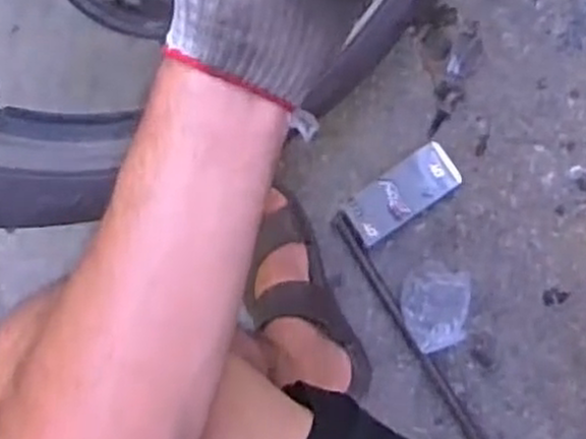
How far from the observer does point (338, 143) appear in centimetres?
86.2

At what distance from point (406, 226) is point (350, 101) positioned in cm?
15.3

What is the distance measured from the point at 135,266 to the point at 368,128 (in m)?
0.541

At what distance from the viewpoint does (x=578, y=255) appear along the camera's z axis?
78.8 centimetres

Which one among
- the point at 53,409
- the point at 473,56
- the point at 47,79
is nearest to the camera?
the point at 53,409

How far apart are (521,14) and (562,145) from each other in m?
0.148

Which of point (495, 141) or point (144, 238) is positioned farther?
point (495, 141)

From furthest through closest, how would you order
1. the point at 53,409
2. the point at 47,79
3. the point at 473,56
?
the point at 47,79 > the point at 473,56 > the point at 53,409

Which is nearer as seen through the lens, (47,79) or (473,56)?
(473,56)

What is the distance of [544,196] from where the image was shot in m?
0.795

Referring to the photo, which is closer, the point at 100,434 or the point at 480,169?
the point at 100,434

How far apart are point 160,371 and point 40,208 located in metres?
0.285

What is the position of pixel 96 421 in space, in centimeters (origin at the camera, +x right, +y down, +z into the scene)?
(-8.0, 8.5, 34.2)

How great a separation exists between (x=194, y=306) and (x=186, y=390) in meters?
0.039

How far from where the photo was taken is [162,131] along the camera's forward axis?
34.5 cm

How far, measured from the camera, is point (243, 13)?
0.324 meters

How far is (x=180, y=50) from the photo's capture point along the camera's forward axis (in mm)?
339

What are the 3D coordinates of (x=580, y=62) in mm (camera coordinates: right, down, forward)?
(307, -168, 780)

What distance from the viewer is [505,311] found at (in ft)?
2.704

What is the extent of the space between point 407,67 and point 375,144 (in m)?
0.093

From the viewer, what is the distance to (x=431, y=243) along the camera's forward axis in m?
0.843

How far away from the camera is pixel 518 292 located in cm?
81.7

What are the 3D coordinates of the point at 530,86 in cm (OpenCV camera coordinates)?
(25.4, -14.2, 78.9)
